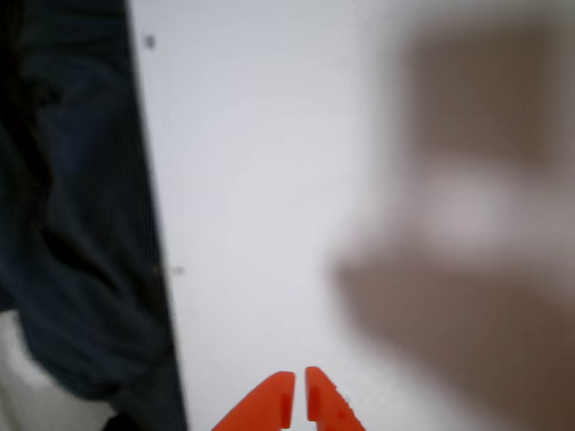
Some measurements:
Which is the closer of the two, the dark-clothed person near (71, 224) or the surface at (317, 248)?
the surface at (317, 248)
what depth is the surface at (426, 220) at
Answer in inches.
4.9 inches
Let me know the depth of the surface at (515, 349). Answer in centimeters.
11.6 centimeters
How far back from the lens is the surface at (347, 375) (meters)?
0.178 meters
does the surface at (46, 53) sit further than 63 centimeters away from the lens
no
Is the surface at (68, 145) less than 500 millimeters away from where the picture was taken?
yes
